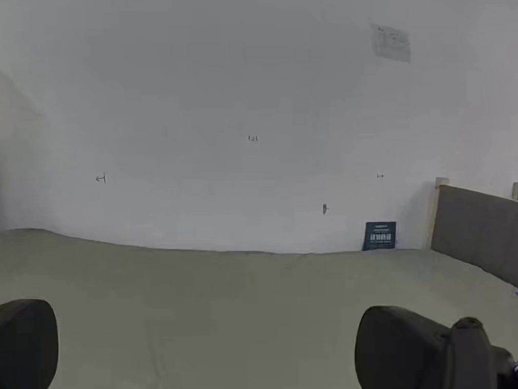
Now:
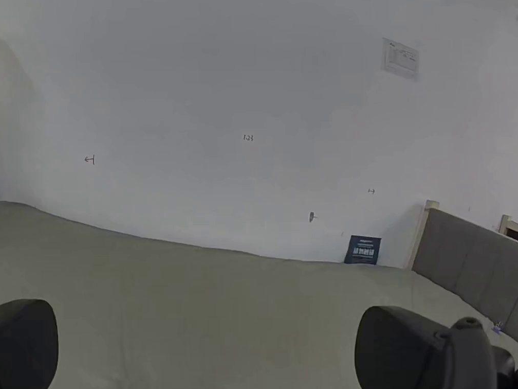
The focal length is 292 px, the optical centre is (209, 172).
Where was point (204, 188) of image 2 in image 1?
[215, 193]
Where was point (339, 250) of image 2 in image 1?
[356, 239]
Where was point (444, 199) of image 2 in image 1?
[452, 174]
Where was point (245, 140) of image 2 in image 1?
[249, 142]
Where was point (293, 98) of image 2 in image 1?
[291, 95]
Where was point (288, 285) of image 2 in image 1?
[308, 278]
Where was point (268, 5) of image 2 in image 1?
[255, 8]
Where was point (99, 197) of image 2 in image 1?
[114, 213]
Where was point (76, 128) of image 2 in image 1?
[84, 149]
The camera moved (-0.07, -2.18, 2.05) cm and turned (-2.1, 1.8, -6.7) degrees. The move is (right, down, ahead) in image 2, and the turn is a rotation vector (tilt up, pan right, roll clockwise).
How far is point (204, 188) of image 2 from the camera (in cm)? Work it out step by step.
Same point in image 1: (215, 193)
Lens distortion: small
Without the rotation = (215, 193) rotated by (2.1, -1.8, 6.7) degrees = (204, 182)
Parallax in y = 182 - 188 = -6 px, too small to triangulate
Estimated depth ≈ 120.5 cm
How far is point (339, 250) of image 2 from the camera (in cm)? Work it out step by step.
Same point in image 1: (356, 239)
Lens distortion: too large to triangulate
Estimated depth ≈ 124.6 cm
